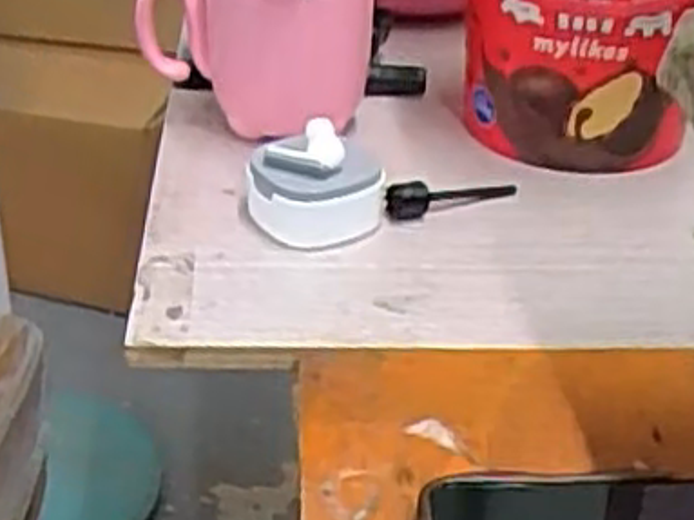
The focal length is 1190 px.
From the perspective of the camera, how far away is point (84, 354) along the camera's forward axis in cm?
165.4

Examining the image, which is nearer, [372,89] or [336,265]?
[336,265]

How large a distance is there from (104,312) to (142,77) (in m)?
0.35

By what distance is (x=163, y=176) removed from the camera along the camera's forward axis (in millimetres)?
548

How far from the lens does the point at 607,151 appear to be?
551 mm

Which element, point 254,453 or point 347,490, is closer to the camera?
point 347,490

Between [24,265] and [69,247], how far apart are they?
82 mm

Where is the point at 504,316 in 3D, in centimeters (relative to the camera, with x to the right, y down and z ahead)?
(6.0, 2.1, 46.1)

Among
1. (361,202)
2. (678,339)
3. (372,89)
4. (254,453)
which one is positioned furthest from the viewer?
(254,453)

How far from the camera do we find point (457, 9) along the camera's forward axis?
69.2 cm

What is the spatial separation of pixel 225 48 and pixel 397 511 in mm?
277

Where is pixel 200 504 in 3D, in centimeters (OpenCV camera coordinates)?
(-16.7, 27.8, 135.6)

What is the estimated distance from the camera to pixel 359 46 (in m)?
0.54

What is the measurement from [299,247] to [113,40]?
1.19 m

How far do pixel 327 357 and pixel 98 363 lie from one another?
1268 mm

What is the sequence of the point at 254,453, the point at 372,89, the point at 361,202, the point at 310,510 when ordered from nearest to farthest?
the point at 310,510, the point at 361,202, the point at 372,89, the point at 254,453

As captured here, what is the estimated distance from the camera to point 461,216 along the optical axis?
523mm

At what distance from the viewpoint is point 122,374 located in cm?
165.0

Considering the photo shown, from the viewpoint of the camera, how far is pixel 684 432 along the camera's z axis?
402mm

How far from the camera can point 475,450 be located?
15.51 inches

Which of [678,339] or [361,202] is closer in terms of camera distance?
[678,339]

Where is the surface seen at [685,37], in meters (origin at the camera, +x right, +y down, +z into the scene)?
(0.097, -0.064, 0.346)

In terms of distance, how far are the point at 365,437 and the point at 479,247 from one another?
0.14m
